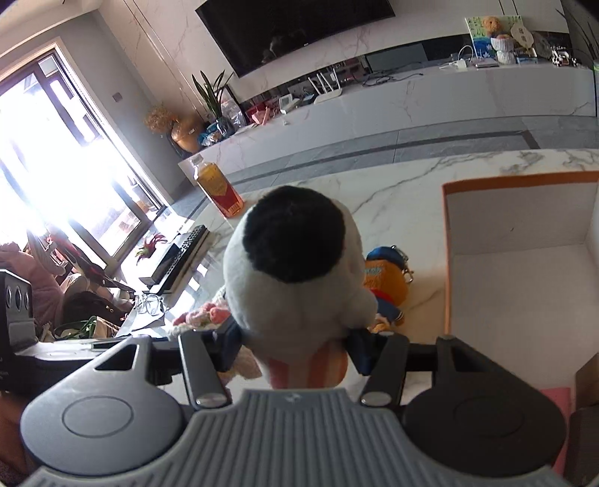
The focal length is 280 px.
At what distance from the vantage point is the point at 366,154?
141.9cm

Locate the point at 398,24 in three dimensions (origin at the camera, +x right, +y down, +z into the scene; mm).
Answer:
(618, -1376, 1169)

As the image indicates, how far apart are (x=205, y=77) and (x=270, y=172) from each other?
0.973 meters

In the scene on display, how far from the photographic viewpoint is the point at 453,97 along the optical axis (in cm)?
122.3

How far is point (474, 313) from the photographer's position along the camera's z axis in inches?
10.15

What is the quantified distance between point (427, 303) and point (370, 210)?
0.211 metres

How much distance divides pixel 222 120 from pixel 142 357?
236.6 centimetres

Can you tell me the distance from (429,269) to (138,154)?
2901 mm

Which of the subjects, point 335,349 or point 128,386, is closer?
point 128,386

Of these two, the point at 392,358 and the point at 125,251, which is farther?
the point at 125,251

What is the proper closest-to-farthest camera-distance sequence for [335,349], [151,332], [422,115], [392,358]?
1. [392,358]
2. [335,349]
3. [151,332]
4. [422,115]

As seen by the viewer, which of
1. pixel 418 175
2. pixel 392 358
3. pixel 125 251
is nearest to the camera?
pixel 392 358

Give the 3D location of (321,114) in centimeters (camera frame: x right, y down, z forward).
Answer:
(16.2, -87.1, 158.8)

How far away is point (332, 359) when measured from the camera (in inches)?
4.30

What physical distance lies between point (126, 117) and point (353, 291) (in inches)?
122.29

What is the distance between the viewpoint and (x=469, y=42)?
3.428 ft

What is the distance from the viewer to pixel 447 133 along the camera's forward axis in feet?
3.902

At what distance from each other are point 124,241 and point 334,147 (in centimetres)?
223.8

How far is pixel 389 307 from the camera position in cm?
28.9

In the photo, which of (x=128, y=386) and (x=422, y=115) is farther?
(x=422, y=115)

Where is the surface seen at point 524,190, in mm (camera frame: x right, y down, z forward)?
(256, -72, 231)

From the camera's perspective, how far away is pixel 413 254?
358 millimetres

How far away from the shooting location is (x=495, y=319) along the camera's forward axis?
239 millimetres
